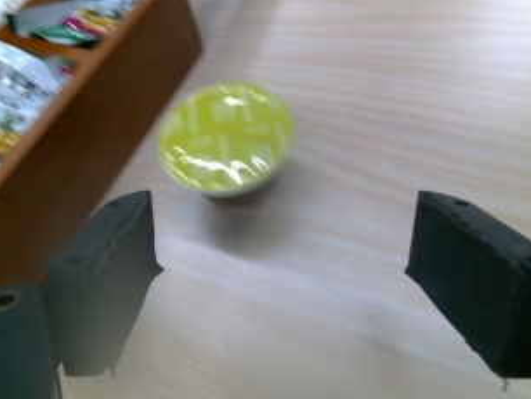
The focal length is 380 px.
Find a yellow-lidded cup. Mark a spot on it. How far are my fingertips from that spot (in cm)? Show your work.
Where the fingertips would meet: at (279, 212), depth ≈ 11.2 cm
Yellow-lidded cup: at (226, 139), depth ≈ 14.7 cm
Ahead = object depth − fingertip depth = 14.7 − 11.2 = 3.5 cm
Right of the fingertips ≈ -1.8 cm
Down from the fingertips ≈ -2.6 cm
Total distance = √(ahead² + right² + down²) = √(3.5² + (-1.8)² + (-2.6)²) = 4.7 cm
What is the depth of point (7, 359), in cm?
5.0
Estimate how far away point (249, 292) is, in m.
0.150
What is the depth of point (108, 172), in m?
0.180
